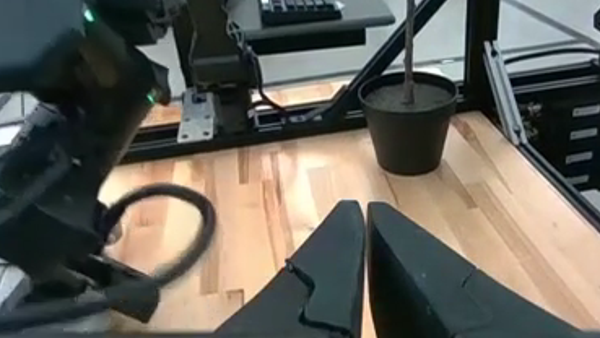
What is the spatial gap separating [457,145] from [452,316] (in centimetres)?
67.1

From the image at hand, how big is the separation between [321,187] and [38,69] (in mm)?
446

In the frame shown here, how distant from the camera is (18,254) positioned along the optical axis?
0.856ft

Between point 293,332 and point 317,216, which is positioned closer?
point 293,332

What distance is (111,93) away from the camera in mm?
293

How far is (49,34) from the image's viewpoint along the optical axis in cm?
23.4

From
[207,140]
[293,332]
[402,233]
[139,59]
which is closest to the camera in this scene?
[293,332]

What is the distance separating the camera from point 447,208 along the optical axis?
59.3cm

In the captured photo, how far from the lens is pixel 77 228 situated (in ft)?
0.853

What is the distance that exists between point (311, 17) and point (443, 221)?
0.580m

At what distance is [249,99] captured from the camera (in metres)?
0.750

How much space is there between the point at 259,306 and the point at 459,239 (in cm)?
51.3

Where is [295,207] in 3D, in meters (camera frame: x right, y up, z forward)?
(-0.005, -0.044, 0.625)

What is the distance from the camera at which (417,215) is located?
58.7cm

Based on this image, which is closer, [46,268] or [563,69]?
[46,268]

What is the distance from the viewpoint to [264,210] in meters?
0.625

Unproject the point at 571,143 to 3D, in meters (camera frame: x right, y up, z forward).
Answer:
(0.427, 0.040, 0.812)

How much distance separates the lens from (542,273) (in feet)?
1.627

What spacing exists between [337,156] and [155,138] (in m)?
0.272

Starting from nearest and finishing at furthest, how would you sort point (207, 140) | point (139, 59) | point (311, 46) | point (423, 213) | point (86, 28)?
point (86, 28) < point (139, 59) < point (423, 213) < point (207, 140) < point (311, 46)

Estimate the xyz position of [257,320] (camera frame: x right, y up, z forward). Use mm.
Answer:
(-5, -17, 62)

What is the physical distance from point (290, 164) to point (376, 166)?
11.4 centimetres

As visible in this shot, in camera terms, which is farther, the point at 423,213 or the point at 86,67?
the point at 423,213
